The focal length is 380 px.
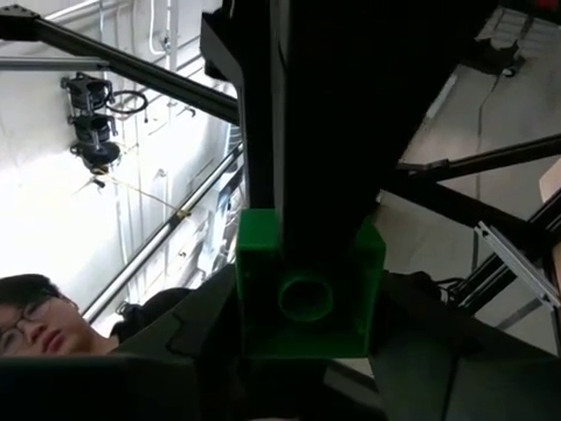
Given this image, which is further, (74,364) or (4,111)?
(4,111)

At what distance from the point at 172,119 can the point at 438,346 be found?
12.873 ft

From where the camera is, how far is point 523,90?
3395mm

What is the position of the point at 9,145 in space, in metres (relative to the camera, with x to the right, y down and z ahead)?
(-1.680, -0.403, 2.235)

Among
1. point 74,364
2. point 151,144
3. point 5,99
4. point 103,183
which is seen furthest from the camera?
point 151,144

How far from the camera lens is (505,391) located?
0.049 metres

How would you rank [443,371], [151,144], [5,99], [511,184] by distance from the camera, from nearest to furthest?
1. [443,371]
2. [5,99]
3. [511,184]
4. [151,144]

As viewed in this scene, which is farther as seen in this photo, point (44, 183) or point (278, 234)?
point (44, 183)

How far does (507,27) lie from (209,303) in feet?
9.143

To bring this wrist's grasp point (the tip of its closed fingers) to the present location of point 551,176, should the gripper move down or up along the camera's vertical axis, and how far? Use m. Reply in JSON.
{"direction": "up", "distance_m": 0.080}

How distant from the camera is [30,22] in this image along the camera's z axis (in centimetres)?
68.6

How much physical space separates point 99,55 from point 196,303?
0.744 meters

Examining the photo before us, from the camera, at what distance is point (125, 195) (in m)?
3.472

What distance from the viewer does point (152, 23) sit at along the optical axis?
120.02 inches

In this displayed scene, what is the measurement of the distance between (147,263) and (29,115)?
1364mm

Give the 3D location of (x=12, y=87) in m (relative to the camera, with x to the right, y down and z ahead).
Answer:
(-1.577, -0.724, 2.118)

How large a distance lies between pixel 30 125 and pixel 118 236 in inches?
62.50

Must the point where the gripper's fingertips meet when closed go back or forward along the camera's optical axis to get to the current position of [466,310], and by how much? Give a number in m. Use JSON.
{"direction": "forward", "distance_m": 0.630}

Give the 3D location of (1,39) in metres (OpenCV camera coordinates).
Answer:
(-0.517, -0.317, 0.667)

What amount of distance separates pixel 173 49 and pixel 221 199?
2.154 metres

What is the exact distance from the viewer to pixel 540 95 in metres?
3.026

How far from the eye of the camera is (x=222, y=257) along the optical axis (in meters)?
5.344

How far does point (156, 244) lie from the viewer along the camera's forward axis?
2.992 metres

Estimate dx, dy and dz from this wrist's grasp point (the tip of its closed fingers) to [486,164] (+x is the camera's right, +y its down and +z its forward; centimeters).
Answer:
(28.8, -8.5, 44.4)

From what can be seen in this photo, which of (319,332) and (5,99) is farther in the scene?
(5,99)

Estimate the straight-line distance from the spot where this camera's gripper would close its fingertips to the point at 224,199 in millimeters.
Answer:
5035

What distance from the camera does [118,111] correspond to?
2.785 m
